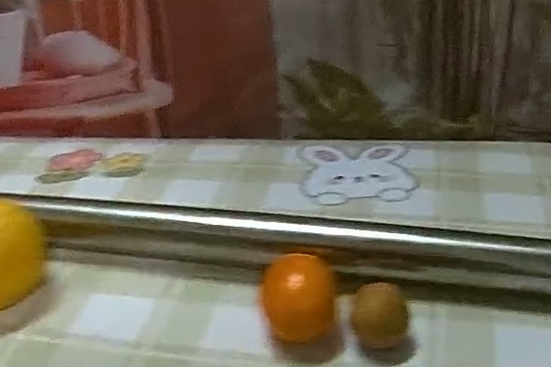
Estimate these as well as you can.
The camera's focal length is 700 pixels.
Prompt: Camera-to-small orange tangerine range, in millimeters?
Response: Close to 293 millimeters.

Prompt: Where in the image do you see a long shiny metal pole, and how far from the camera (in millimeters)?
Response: <424, 241>, 314 millimeters

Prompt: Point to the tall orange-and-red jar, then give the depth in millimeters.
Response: I'd need a view that shows the tall orange-and-red jar, and this one doesn't.

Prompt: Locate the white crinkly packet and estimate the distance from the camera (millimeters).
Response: I can't tell, because I don't see any white crinkly packet.

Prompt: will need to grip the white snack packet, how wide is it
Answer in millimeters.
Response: I can't find the white snack packet in this picture.

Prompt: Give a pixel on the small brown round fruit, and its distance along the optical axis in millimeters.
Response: <379, 313>, 284 millimeters

